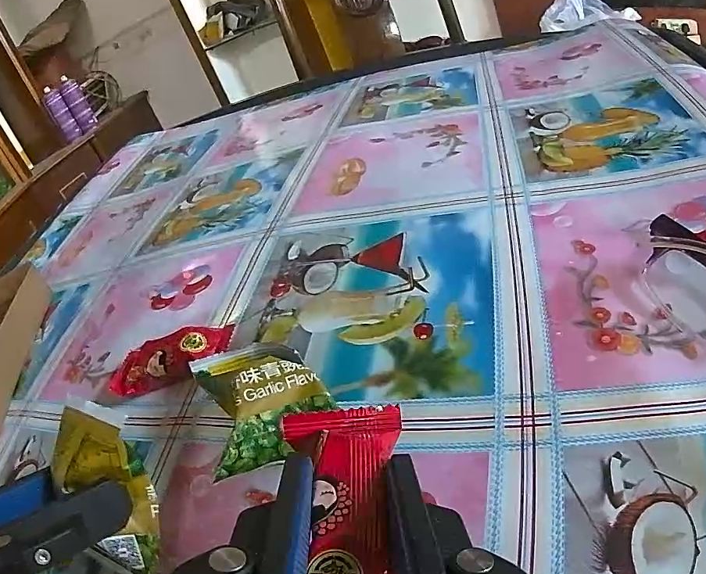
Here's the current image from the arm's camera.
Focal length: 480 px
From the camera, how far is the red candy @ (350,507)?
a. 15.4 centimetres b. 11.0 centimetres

b

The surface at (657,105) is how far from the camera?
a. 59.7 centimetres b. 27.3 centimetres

b

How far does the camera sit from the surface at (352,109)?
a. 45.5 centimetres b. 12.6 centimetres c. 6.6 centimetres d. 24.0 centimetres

a

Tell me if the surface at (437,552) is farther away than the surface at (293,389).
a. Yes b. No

b

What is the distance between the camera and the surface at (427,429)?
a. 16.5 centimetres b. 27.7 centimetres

a

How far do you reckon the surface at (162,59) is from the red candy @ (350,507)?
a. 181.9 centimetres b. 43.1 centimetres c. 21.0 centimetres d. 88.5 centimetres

a

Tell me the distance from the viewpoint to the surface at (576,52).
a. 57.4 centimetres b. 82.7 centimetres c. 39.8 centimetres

c

